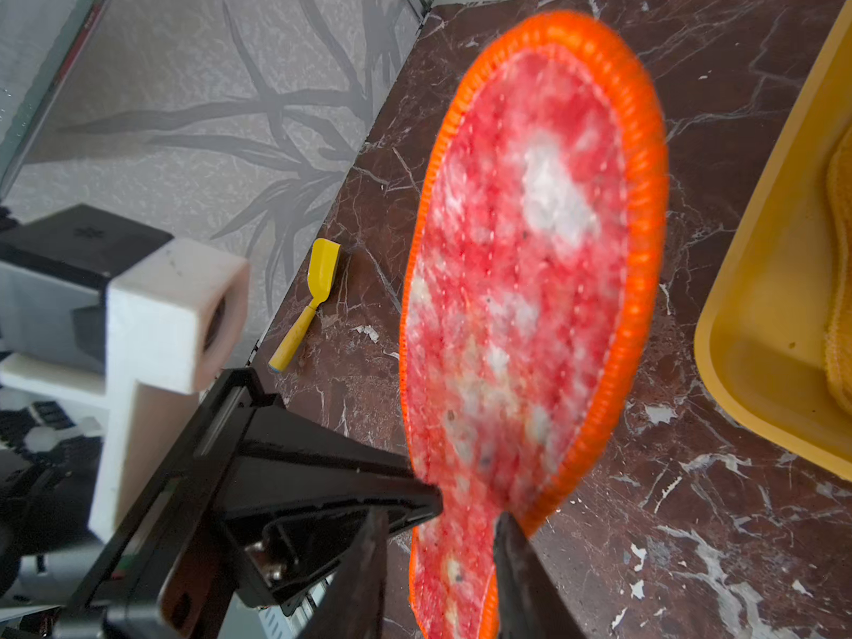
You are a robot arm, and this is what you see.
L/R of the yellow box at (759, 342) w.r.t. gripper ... right
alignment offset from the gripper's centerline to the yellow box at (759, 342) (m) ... 0.23 right and 0.04 down
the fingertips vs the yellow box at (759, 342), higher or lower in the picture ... lower
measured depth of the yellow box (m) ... 0.26
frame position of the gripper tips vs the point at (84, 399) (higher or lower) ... lower
